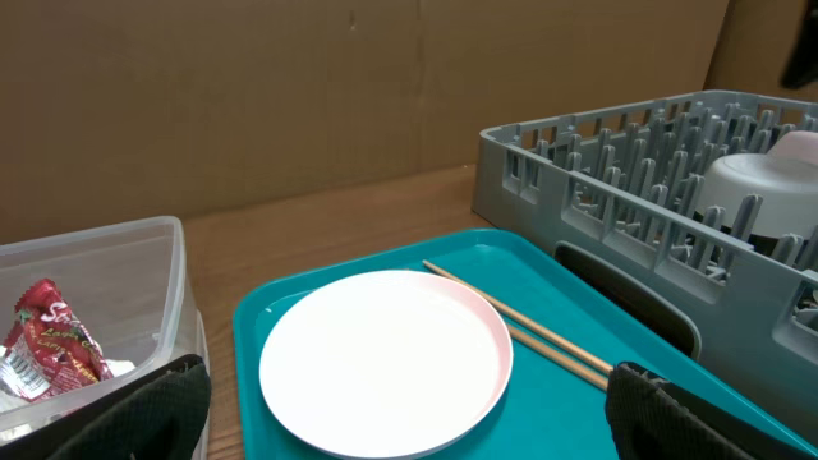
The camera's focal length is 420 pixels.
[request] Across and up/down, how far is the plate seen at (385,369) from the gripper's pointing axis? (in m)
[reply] Left by 0.019 metres / down by 0.158 metres.
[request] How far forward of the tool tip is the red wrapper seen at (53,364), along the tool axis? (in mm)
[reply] Roughly 113 millimetres.
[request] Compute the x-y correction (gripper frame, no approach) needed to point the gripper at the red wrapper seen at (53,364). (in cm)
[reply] Left by 21.2 centimetres / down by 10.7 centimetres.
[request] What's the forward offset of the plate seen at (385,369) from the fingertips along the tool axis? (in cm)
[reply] Roughly 16.3 centimetres.
